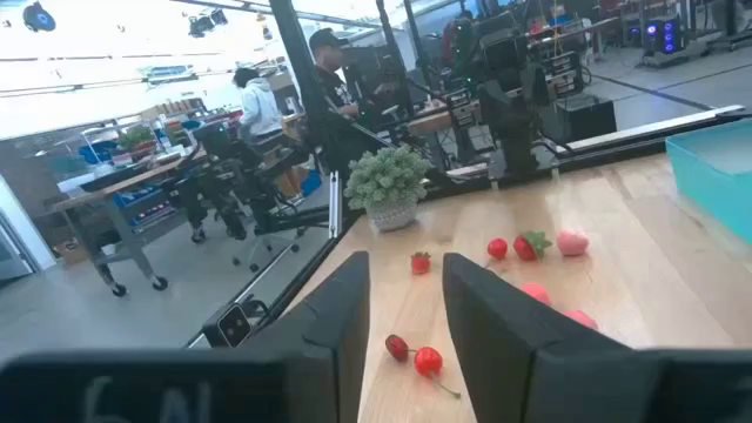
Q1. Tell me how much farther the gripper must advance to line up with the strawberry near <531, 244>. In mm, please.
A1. 313

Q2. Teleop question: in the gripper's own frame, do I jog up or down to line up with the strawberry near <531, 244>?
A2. down

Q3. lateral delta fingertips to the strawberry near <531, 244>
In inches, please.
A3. right by 6.9

